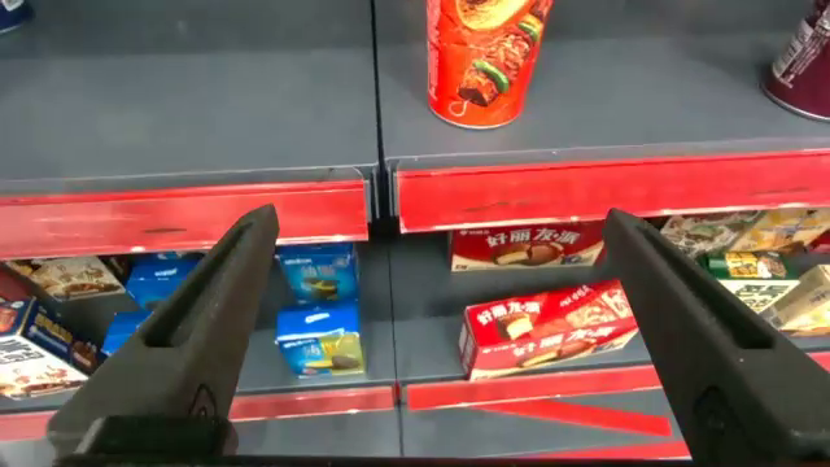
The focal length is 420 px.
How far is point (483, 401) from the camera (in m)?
0.63
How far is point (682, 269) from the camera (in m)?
0.10
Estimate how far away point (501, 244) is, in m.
0.66
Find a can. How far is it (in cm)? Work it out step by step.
Pixel: (483, 31)
Edges: (428, 64), (533, 64)
Size in pixels = 533 - 428 = 105 px
Actual size ≈ 6.4 cm
Distance from the camera = focal length * actual size / size in pixels = 420 * 6.4 / 105 = 25.6 cm
